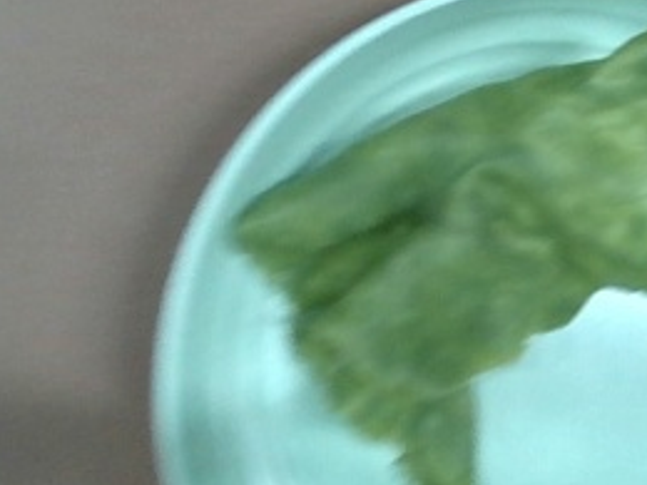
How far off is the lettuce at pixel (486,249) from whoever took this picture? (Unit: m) 0.228
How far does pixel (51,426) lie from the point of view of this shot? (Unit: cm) 24.3
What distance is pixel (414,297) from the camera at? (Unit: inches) 9.0
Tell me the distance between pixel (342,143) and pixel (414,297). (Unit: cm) 4.2
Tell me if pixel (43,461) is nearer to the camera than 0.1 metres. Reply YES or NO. NO
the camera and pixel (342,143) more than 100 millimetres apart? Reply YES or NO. YES
